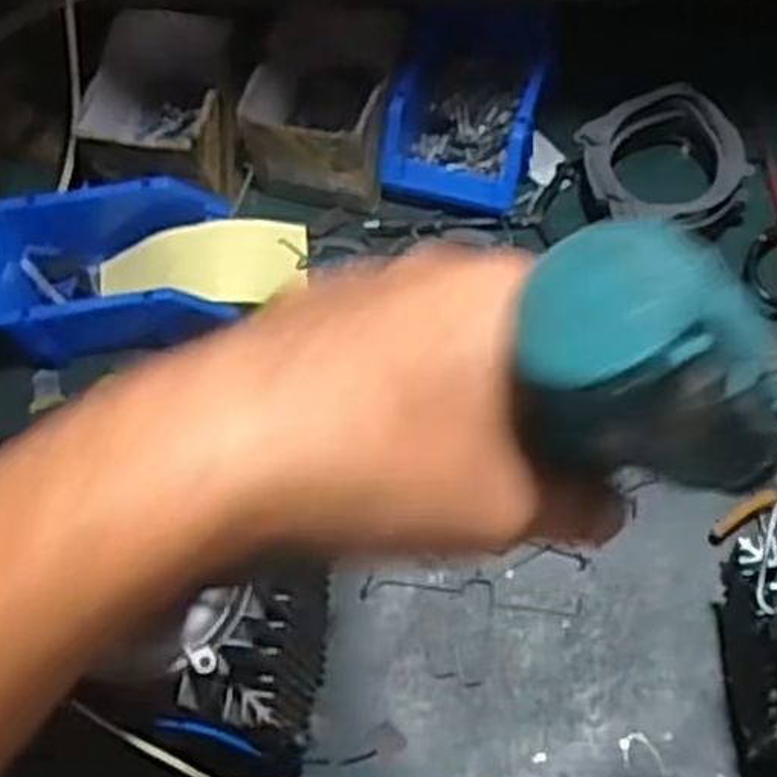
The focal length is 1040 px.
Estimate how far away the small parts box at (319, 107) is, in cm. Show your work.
Edge pixels: (319, 4), (319, 205)
Real size ~ 16.8 cm
Apparent size = 205 - 4 = 201 px
Distance = focal length * real size / apparent size = 1040 * 16.8 / 201 = 86.9 cm
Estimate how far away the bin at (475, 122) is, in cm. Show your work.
Edge pixels: (467, 8), (467, 212)
Real size ~ 17.5 cm
Apparent size = 212 - 8 = 204 px
Distance = focal length * real size / apparent size = 1040 * 17.5 / 204 = 89.2 cm
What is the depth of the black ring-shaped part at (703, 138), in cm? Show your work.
Edge pixels: (583, 168), (755, 169)
Real size ~ 14.1 cm
Apparent size = sqrt((755 - 583)**2 + (169 - 168)**2) = 172 px
Distance = focal length * real size / apparent size = 1040 * 14.1 / 172 = 85.3 cm
